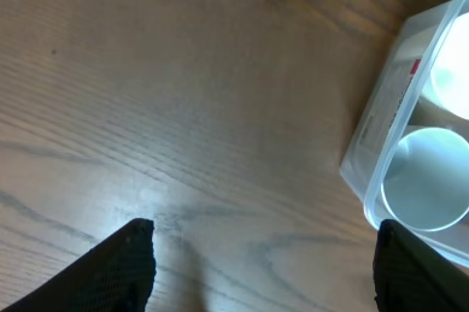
Query: fingertips to the container at (382, 125) under 100 millimeters?
Result: Nope
